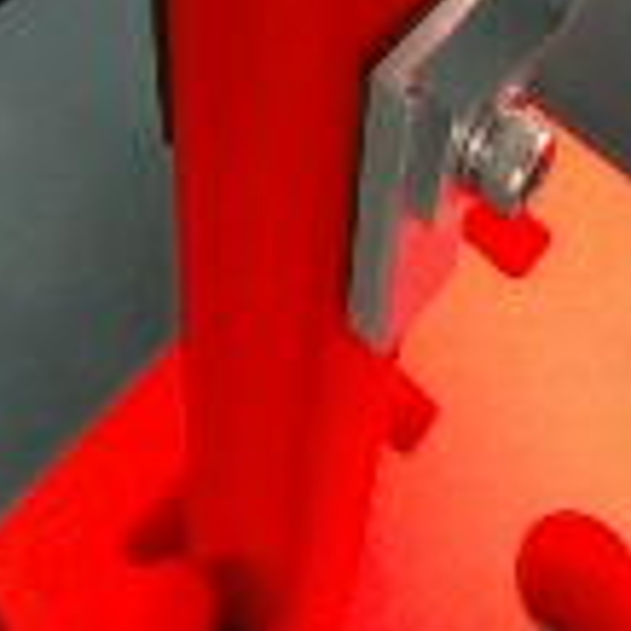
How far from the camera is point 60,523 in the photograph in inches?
9.32

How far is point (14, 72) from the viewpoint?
1.286ft

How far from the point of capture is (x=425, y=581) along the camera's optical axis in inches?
9.54

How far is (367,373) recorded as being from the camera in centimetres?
17.6

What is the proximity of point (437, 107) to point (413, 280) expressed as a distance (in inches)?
1.27

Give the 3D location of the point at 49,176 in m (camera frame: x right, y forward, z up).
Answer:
(-0.109, 0.364, 0.043)

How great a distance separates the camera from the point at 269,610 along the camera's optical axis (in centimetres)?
21.9

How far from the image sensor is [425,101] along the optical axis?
0.12m

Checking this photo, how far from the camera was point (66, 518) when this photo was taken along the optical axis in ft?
0.78

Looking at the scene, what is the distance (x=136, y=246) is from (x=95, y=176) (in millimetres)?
33

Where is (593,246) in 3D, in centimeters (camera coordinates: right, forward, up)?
(9.2, 30.9, 1.7)

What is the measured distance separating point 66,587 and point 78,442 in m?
0.03

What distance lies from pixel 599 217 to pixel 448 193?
0.662 feet

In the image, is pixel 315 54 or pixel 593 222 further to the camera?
pixel 593 222

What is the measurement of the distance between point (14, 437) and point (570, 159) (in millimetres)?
209

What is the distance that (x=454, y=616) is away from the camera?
0.782 feet

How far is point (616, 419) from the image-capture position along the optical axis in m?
0.28

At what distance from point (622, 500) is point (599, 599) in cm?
2.4

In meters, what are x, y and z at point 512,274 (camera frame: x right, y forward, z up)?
(0.064, 0.304, 0.010)
